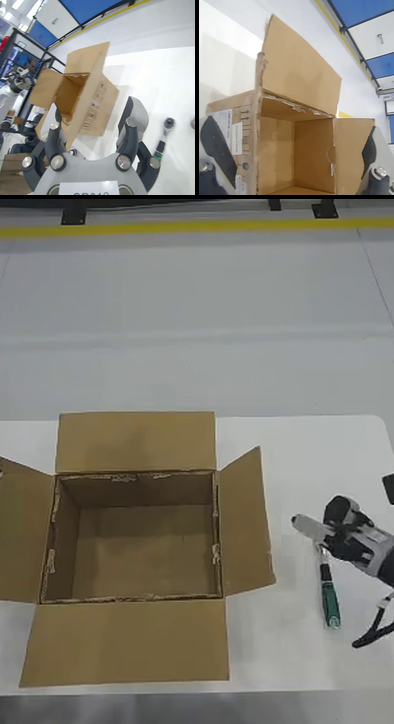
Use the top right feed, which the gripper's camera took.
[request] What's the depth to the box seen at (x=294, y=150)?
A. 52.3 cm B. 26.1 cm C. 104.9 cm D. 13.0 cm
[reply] A.
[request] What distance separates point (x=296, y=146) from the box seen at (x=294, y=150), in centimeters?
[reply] 1.6 cm
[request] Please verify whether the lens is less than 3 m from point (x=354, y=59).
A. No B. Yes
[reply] A.
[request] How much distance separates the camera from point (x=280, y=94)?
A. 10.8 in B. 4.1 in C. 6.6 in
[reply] A.
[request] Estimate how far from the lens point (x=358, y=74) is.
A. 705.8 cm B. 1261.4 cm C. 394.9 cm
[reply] C.
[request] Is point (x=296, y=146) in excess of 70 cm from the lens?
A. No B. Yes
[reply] A.
